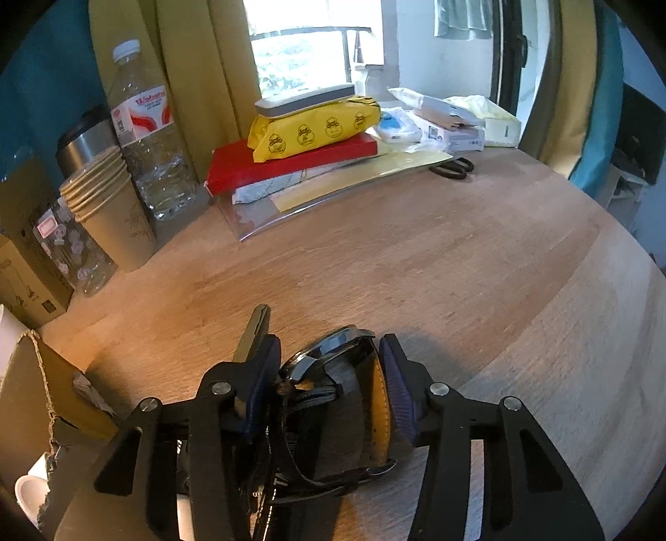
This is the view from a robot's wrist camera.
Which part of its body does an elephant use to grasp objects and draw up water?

An elephant uses its trunk to grasp objects and draw up water.

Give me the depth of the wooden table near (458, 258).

0.169 m, roughly.

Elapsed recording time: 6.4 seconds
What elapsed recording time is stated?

The stated elapsed recording time is 6.4 seconds.

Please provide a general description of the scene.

A robotic gripper is positioned over a wooden table, with a strapped item between its jaws. Drink containers and cardboard boxes stand on the left, while a pile of assorted packs and flat items lies towards the back. Curtains and a bright window are visible behind the table.

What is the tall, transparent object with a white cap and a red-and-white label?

It is a plastic bottle.

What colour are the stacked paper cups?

Light brown

